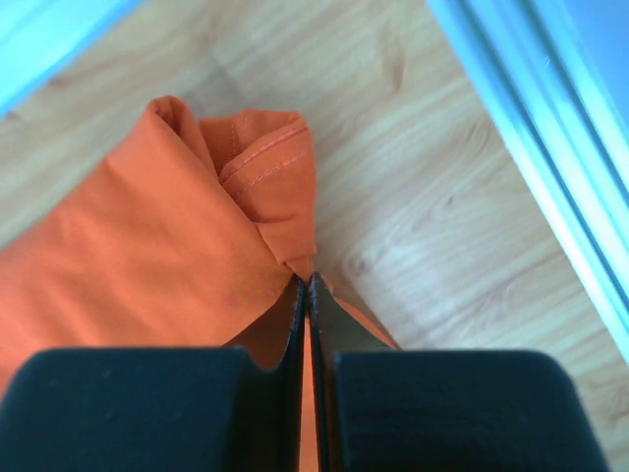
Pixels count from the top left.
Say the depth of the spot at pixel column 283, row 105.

16.8 cm

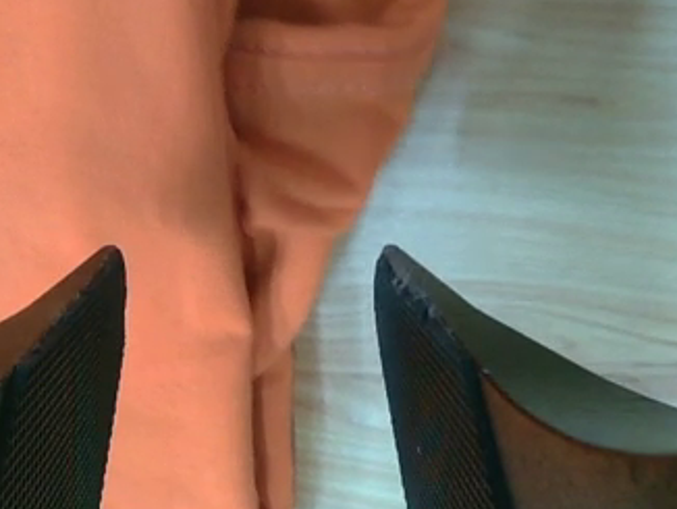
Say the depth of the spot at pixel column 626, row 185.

16.1 cm

